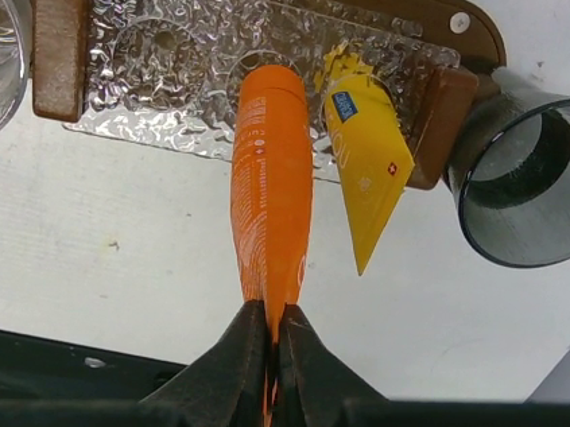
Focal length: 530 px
Operator: Depth reading at the spot at (34, 77)?
Robot: ~22.1 cm
Operator: Compute the depth of the spot at (113, 125) in camera coordinates.
Robot: ~24.4 cm
Operator: the depth at the spot at (31, 38)?
Robot: ~20.8 cm
Operator: Could you estimate how far the spot at (50, 216) is from the camera?
Robot: ~37.0 cm
Operator: Of the spot at (426, 90) and the spot at (245, 380), which lies nearer to the camera?
Robot: the spot at (245, 380)
Operator: Quick one: depth of the spot at (511, 352)?
Robot: ~48.3 cm
Operator: If you stretched a string from the spot at (511, 352) straight to the spot at (426, 90), how long would it be?
Robot: ~33.2 cm
